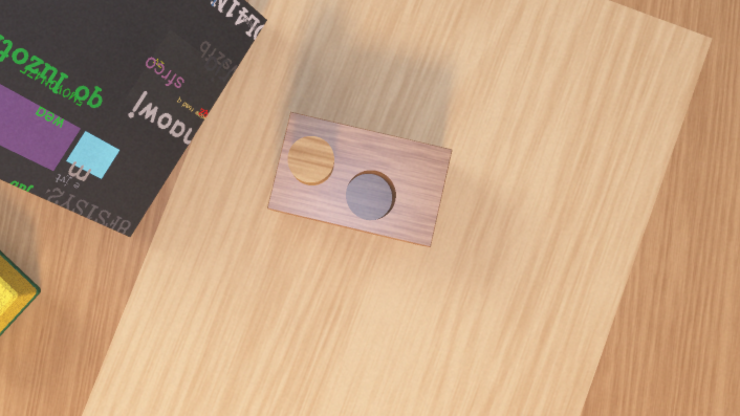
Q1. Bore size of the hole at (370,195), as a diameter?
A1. 3 centimetres

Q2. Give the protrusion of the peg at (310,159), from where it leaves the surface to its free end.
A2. 3 centimetres

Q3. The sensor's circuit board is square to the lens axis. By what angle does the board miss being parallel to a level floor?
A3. 3 deg

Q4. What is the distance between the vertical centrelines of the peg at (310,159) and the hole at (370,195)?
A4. 4 centimetres

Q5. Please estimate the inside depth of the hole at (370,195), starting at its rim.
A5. 3 centimetres

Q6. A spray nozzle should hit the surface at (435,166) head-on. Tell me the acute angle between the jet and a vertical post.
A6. 0 deg

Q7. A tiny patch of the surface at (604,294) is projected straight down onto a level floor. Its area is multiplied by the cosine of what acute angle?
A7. 0 deg

